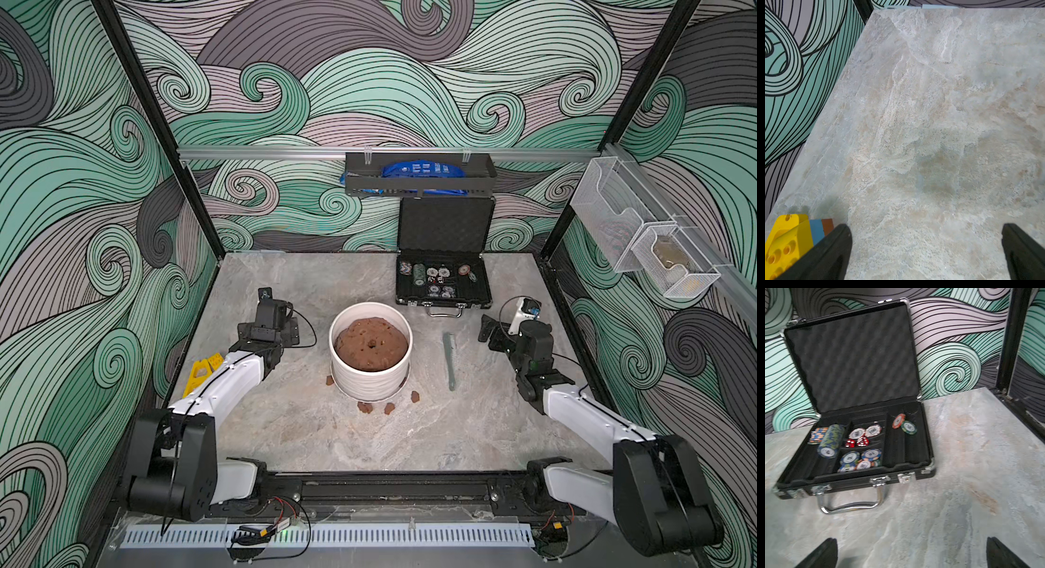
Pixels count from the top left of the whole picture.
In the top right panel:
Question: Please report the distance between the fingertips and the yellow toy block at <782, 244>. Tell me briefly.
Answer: About 16.2 cm from the yellow toy block at <782, 244>.

